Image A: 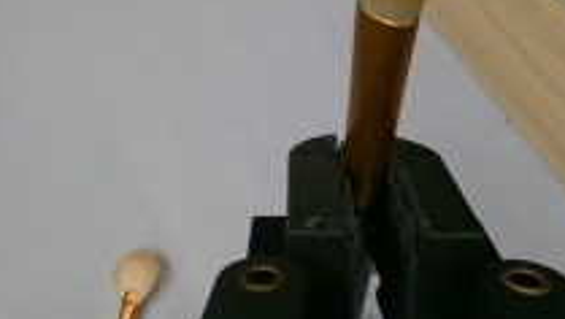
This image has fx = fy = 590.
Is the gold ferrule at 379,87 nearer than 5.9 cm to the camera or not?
No.
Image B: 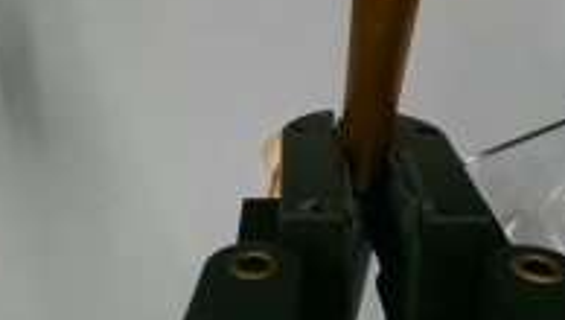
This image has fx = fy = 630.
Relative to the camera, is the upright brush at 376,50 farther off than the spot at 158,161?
No.
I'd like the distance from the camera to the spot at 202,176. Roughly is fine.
Around 32 cm.
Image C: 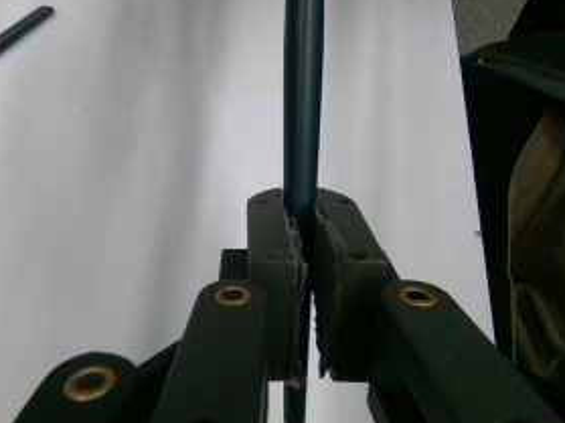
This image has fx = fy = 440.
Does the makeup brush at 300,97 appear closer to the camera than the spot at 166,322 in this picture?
Yes.
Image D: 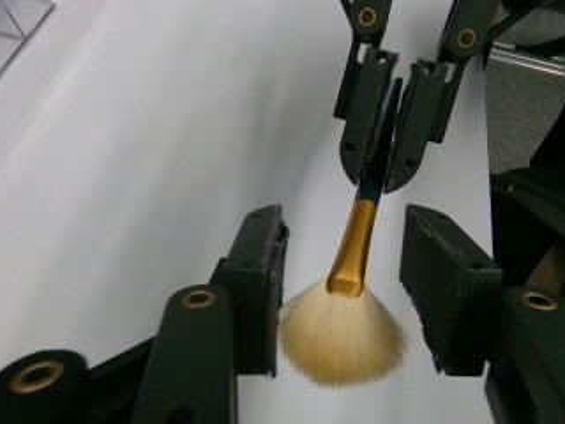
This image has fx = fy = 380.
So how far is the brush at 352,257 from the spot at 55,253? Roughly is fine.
Around 18 cm.
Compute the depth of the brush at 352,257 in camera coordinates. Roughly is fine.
Around 10 cm.
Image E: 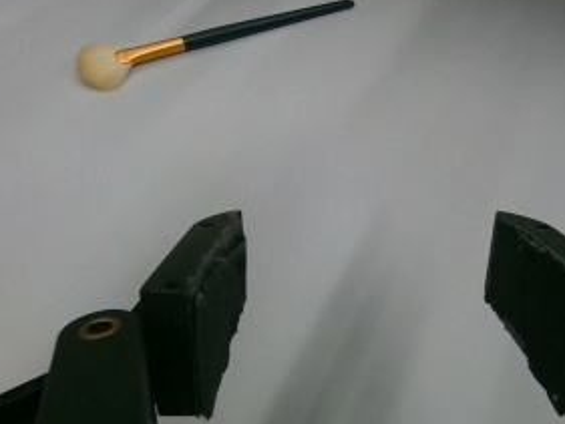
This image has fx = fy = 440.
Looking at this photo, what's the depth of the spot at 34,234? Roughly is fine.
Around 19 cm.
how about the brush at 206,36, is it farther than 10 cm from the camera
Yes.
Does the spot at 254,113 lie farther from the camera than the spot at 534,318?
Yes.
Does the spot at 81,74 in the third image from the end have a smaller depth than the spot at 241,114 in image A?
Yes.
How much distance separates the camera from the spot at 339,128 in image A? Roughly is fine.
Around 32 cm.
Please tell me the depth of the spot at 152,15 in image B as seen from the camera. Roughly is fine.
Around 36 cm.
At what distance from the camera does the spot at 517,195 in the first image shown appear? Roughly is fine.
Around 30 cm.
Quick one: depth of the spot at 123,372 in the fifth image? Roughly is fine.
Around 6 cm.
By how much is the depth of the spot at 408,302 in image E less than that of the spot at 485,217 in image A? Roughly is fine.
13 cm.
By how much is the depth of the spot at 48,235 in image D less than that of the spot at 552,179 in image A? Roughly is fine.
9 cm.
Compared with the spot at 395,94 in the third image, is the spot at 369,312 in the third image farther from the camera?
No.
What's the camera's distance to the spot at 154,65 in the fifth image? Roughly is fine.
Around 24 cm.
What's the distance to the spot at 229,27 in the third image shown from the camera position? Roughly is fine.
Around 21 cm.
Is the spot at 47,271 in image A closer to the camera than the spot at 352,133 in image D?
No.
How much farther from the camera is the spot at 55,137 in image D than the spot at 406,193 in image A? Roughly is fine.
15 cm.
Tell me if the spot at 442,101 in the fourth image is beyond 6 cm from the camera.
Yes.
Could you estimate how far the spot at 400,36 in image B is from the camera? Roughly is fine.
Around 8 cm.
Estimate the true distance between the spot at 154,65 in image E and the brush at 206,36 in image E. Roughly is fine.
Around 3 cm.
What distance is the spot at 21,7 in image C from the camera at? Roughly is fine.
Around 20 cm.
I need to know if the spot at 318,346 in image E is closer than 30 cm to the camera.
Yes.
